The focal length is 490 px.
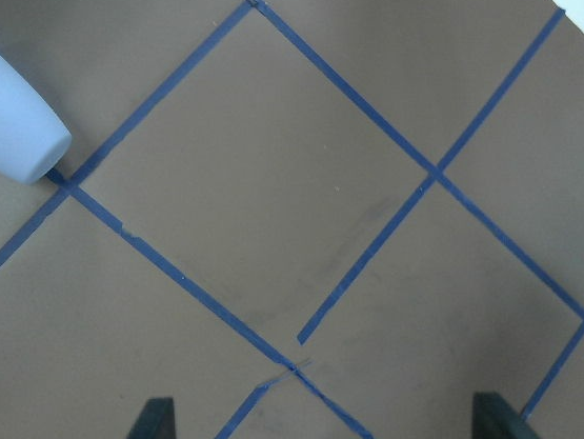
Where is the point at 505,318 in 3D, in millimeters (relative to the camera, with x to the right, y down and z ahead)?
(218, 101, 500)

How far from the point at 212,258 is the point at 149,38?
0.664 ft

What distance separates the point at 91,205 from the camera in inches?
16.31

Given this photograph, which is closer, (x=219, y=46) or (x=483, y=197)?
(x=219, y=46)

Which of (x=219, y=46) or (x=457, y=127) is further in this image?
(x=457, y=127)

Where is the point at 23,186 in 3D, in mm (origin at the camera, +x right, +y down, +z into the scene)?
(-223, -27, 403)

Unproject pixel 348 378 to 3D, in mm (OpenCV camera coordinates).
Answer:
(54, 150, 459)

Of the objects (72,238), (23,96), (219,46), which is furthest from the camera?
(219,46)

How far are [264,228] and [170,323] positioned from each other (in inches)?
4.64

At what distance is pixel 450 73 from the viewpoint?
49.9 centimetres

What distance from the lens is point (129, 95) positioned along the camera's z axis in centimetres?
42.7

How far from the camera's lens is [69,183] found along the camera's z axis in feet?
1.349

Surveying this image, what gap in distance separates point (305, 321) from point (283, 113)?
19.5 centimetres

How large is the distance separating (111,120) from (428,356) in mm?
369

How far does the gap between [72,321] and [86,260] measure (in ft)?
0.172

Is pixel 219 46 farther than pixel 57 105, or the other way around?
pixel 219 46

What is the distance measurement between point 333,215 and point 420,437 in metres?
0.233

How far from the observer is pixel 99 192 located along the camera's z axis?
417 millimetres

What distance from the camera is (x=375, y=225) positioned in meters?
0.473

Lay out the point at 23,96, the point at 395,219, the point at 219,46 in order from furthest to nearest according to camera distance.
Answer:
1. the point at 395,219
2. the point at 219,46
3. the point at 23,96

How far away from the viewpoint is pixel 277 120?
456 mm

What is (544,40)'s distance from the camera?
1.730 feet

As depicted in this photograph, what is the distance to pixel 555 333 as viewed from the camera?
512 millimetres
